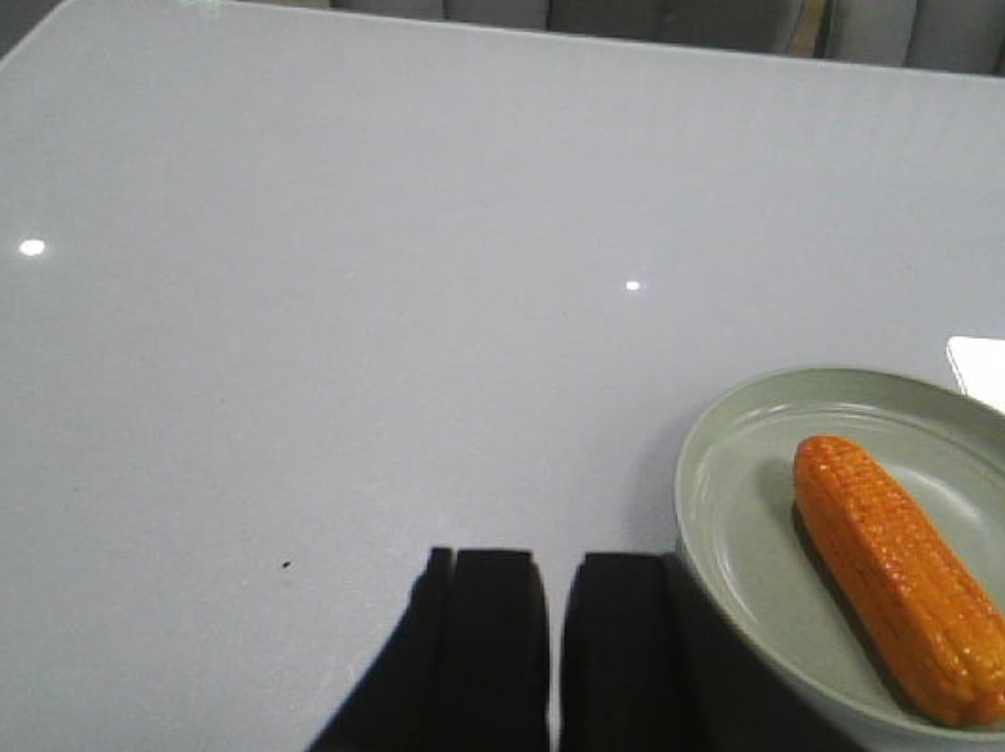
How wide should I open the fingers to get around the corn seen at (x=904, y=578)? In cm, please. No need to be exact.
Roughly 5 centimetres.
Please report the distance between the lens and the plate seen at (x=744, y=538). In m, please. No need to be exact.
That's 0.41 metres.
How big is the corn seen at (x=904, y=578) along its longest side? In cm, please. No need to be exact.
That's around 13 centimetres.
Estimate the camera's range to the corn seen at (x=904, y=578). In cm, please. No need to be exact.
Somewhere near 36 centimetres.
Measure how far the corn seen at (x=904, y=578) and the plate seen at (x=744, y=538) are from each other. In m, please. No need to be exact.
Around 0.07 metres.
